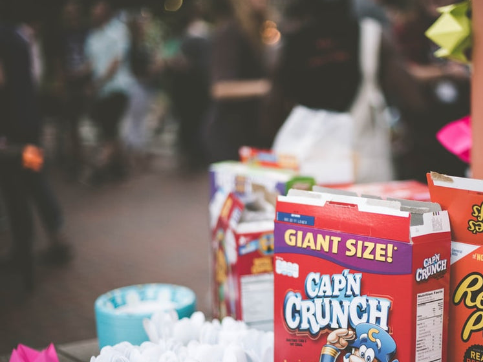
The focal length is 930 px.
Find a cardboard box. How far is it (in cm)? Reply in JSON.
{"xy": [245, 239], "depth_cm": 180.4}
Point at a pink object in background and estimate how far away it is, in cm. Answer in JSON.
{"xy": [458, 138], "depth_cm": 182.6}
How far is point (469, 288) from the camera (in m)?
1.46
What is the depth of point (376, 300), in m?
1.41
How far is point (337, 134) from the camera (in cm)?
236.4
